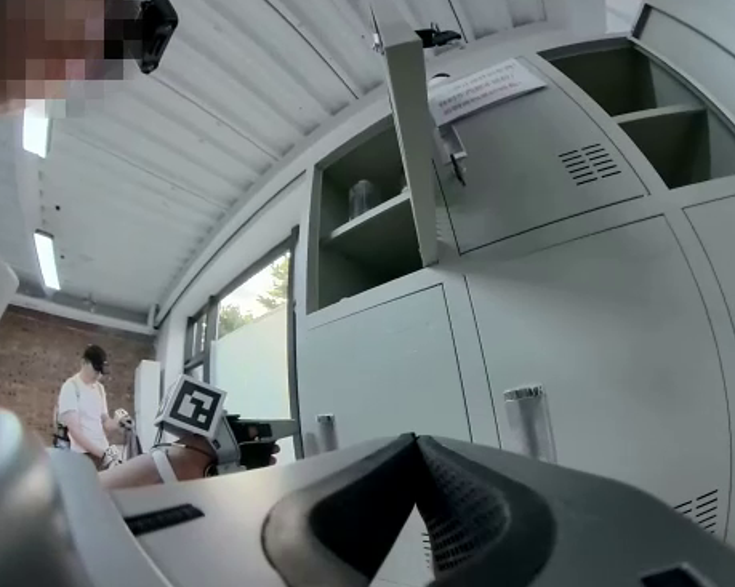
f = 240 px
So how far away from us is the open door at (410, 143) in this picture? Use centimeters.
About 16.1 cm.
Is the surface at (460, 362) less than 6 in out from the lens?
No.
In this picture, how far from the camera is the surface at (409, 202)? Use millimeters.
Estimated at 466 mm.
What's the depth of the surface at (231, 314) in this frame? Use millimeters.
That's 2593 mm.
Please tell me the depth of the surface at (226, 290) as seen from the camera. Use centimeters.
Roughly 277.1 cm.
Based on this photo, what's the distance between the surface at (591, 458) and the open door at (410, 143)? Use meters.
That's roughly 0.327 m.
